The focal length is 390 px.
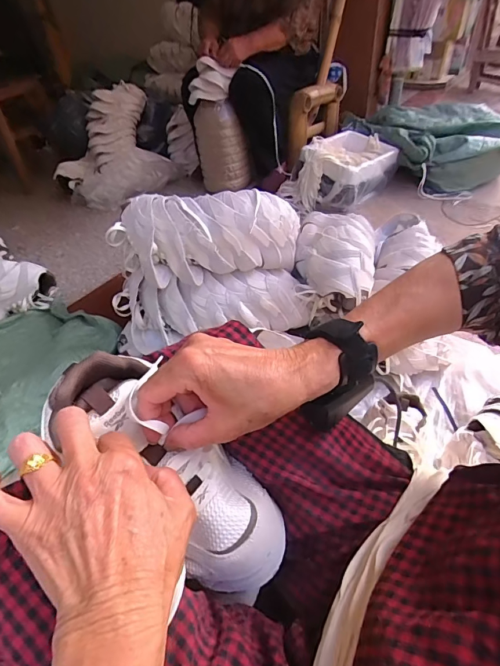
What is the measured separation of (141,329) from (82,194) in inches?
38.48

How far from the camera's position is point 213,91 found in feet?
4.38

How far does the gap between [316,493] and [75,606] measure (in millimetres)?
204

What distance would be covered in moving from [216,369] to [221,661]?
7.70 inches

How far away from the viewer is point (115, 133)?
4.842 ft

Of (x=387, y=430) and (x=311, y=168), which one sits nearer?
(x=387, y=430)

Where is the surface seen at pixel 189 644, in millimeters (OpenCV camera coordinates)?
(-40, 206, 255)

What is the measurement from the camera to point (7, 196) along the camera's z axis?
5.679 ft

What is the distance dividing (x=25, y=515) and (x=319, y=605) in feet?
0.81

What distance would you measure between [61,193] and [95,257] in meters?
0.52

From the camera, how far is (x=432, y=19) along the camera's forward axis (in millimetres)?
1895

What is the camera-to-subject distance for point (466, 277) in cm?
31.3

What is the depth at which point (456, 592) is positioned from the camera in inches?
8.37

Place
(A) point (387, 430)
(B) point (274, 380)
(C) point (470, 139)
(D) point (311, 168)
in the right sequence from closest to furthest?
(B) point (274, 380)
(A) point (387, 430)
(D) point (311, 168)
(C) point (470, 139)

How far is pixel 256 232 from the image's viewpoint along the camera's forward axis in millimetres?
750

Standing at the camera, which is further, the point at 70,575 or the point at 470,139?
the point at 470,139

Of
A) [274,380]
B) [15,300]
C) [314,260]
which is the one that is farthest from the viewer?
[15,300]

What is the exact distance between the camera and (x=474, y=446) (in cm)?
68.1

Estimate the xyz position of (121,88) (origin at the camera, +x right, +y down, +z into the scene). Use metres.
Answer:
(-0.497, -0.948, 1.496)

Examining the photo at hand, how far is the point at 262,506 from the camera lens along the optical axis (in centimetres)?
33.5

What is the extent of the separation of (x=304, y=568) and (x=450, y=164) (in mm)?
1677

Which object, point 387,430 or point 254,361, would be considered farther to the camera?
point 387,430

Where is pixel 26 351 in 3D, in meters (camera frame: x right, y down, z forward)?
(-0.526, 0.044, 0.913)
